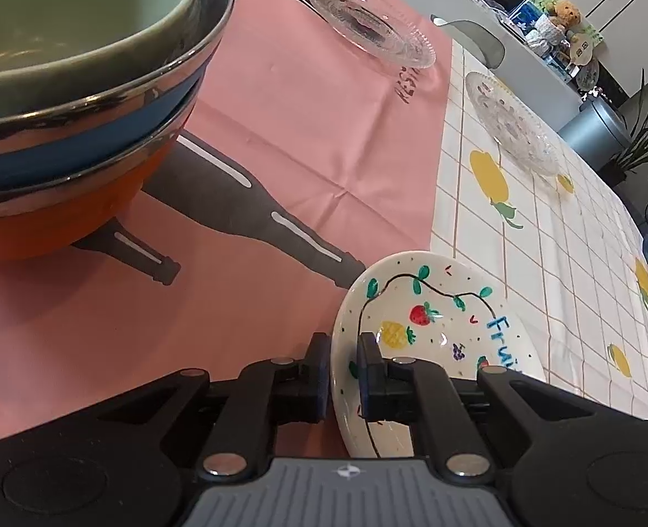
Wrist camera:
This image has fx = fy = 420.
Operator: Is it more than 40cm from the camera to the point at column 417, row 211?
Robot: No.
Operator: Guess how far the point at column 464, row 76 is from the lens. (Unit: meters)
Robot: About 0.431m.
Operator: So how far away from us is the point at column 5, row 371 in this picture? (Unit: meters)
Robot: About 0.104m.
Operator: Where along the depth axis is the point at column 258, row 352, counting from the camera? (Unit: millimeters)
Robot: About 156mm.
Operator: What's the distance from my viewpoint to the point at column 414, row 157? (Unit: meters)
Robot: About 0.279m.
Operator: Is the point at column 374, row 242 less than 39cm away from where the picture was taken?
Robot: Yes.
